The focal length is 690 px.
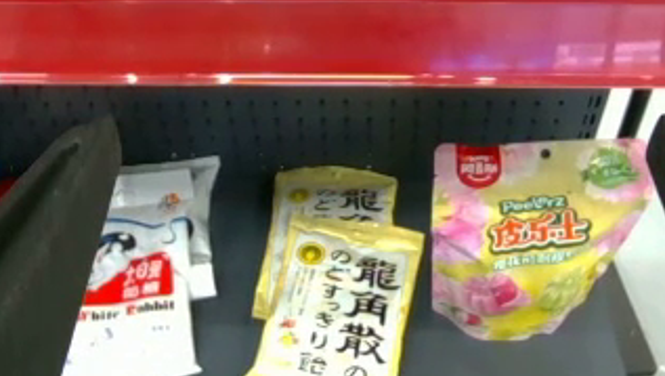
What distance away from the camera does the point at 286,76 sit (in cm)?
29.6

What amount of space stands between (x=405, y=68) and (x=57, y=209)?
214 millimetres

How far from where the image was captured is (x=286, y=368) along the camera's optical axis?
0.617 metres

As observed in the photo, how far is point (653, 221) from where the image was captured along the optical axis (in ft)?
4.971

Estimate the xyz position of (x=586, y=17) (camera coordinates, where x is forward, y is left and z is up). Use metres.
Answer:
(0.290, -0.107, 0.072)

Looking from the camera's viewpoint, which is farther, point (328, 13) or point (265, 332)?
point (265, 332)

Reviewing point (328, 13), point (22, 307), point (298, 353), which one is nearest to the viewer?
point (22, 307)

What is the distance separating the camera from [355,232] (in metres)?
0.717

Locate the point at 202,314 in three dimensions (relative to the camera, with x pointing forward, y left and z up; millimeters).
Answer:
(676, 126, -122)

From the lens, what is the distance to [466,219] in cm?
57.4

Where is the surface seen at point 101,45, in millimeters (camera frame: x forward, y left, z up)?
(294, 99, 61)

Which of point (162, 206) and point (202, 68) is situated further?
point (162, 206)

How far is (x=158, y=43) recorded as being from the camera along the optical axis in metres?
0.293

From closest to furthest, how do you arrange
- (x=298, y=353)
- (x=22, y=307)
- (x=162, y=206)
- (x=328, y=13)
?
(x=22, y=307)
(x=328, y=13)
(x=298, y=353)
(x=162, y=206)

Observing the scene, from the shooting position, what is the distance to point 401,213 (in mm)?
765

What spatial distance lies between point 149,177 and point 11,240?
2.102ft

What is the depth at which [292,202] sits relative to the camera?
748mm

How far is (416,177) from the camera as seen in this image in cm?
80.7

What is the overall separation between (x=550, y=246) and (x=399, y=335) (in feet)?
0.529

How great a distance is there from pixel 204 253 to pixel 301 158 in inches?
6.82

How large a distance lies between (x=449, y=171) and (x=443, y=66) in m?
0.260

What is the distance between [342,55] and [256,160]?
0.524 meters

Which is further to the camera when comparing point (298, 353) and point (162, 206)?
point (162, 206)
